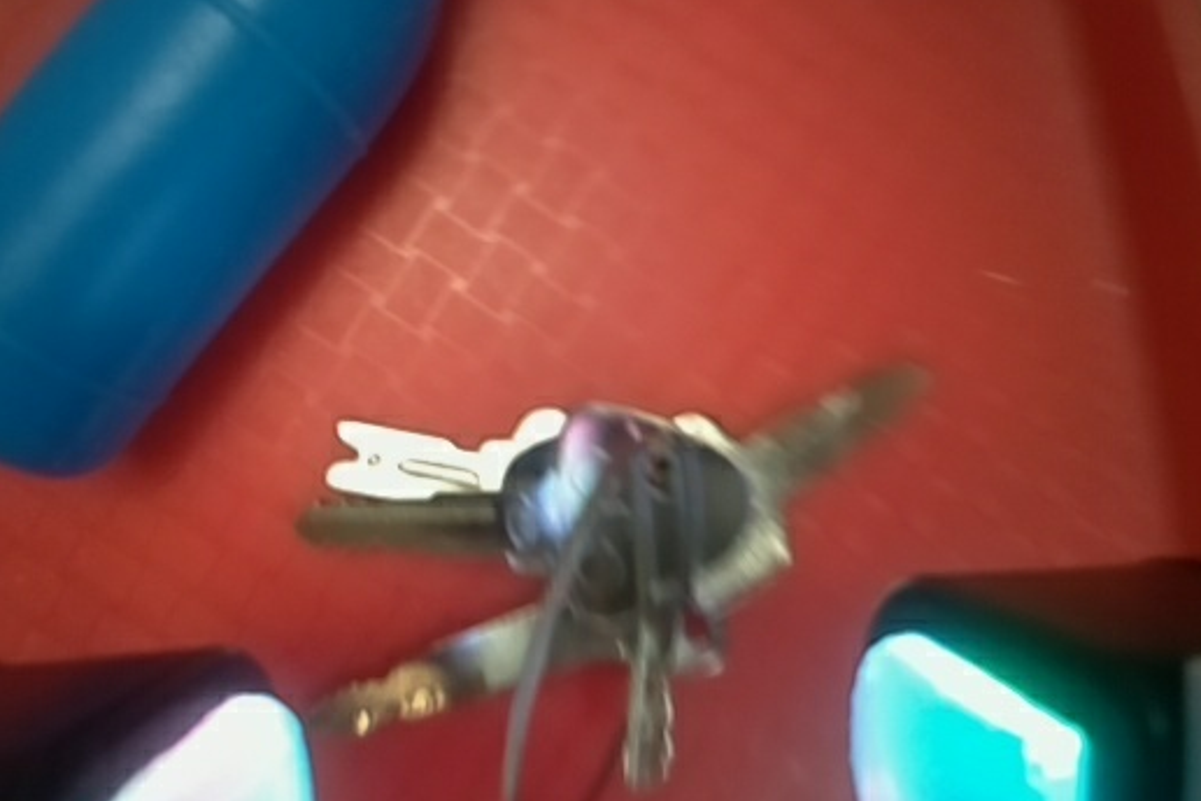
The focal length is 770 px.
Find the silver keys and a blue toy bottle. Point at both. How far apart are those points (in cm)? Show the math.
Silver keys: at (603, 518), depth ≈ 9.8 cm
Blue toy bottle: at (161, 157), depth ≈ 7.9 cm
Gap across the image ≈ 6.2 cm
Depth gap = 9.8 − 7.9 = 1.9 cm
Total distance = √(gap across the image² + depth gap²) = √(6.2² + 1.9²) = 6.5 cm
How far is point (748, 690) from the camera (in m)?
0.117
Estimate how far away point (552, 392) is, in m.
0.113
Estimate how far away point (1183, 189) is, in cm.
11.4
